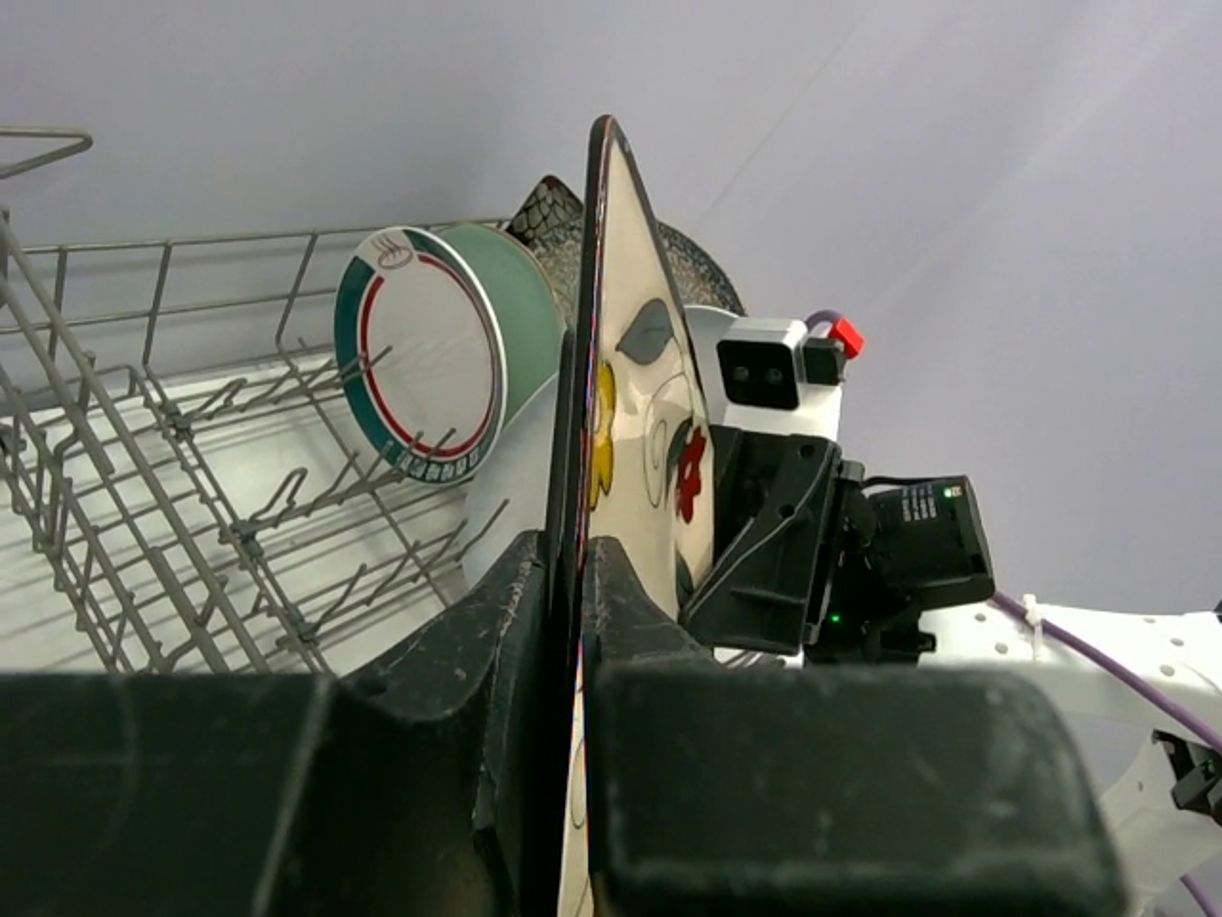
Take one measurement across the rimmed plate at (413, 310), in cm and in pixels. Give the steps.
Physical size ≈ 19.9 cm
Edges: (390, 227), (450, 482)
Size in the image = sqrt((450 - 390)^2 + (482 - 227)^2) = 262 px
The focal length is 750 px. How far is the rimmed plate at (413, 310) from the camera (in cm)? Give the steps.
Depth = focal length * physical size / size in the image = 750 * 19.9 / 262 = 57.0 cm
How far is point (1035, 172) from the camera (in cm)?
75.7
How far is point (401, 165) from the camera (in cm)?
58.0
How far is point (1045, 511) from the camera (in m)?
0.84
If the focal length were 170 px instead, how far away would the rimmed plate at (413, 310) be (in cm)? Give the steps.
Depth = focal length * physical size / size in the image = 170 * 19.9 / 262 = 12.9 cm
